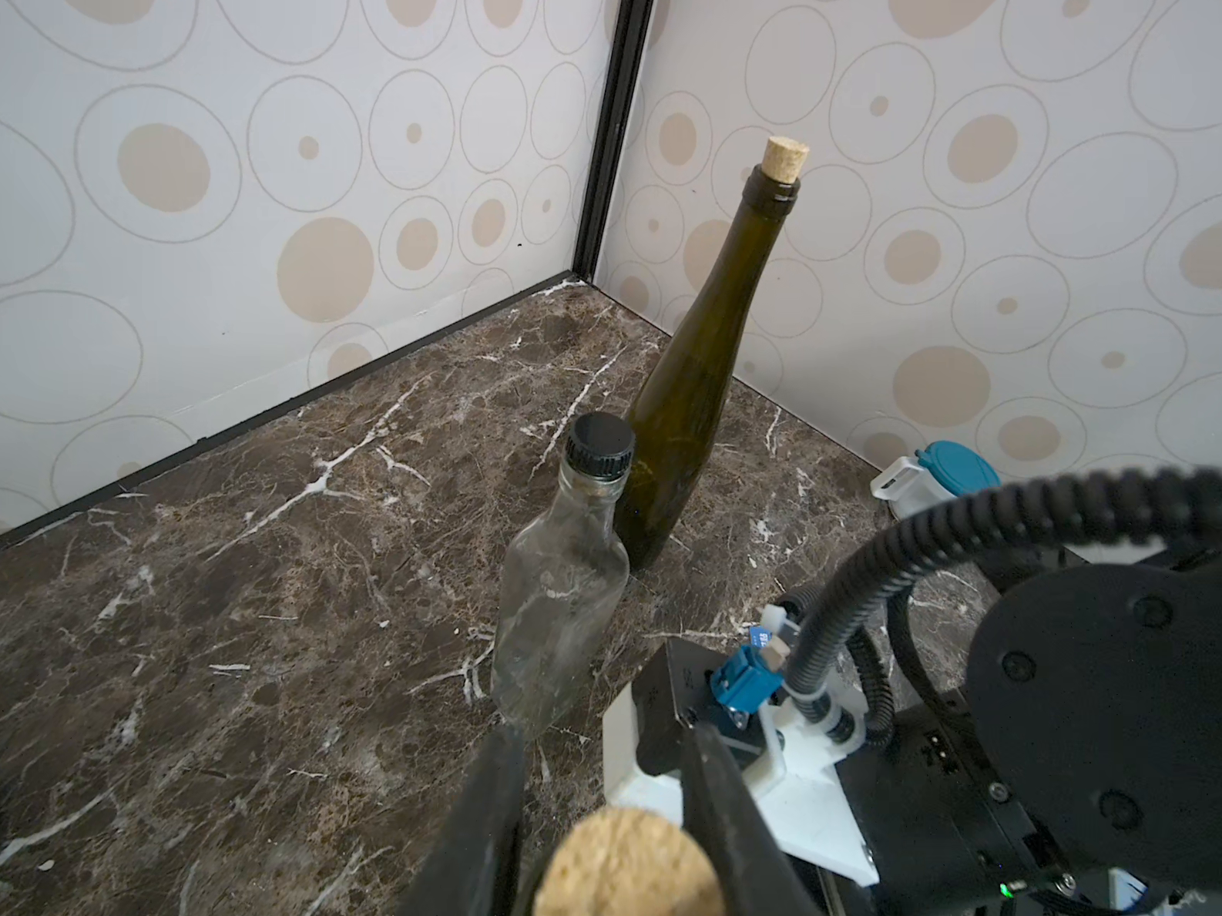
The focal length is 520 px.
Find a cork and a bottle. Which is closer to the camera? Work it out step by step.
Cork: pixel (629, 871), depth ≈ 6.3 cm
Bottle: pixel (567, 569), depth ≈ 25.1 cm
Comparison: 6.3 < 25.1
Closer to the camera: cork
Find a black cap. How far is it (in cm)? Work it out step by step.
Pixel: (602, 441)
Edges: (568, 437), (632, 452)
Apparent span = √((632 - 568)² + (452 - 437)²) = 66 px
True span ≈ 2.6 cm
Distance from the camera = focal length × true span / apparent span = 520 × 2.6 / 66 = 20.5 cm
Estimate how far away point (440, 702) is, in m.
0.39
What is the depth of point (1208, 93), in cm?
42.9
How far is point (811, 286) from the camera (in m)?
0.69
